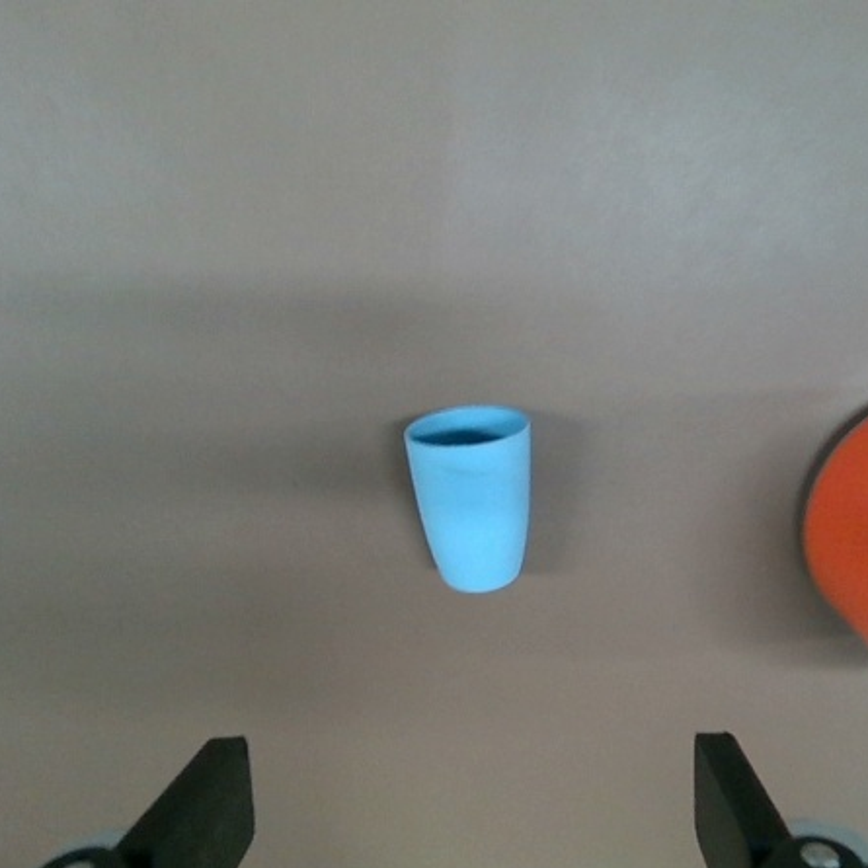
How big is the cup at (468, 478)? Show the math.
Actual span: about 12.0 cm
Edges: (468, 406), (468, 591)
Apparent span = 591 - 406 = 185 px
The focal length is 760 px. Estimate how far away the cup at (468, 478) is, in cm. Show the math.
Distance from the camera = focal length * actual span / apparent span = 760 * 12.0 / 185 = 49.3 cm
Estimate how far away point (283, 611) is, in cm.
54.3
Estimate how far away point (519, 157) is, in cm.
44.3
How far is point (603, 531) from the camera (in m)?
0.52
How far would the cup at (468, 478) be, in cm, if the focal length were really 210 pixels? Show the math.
Distance from the camera = focal length * actual span / apparent span = 210 * 12.0 / 185 = 13.6 cm
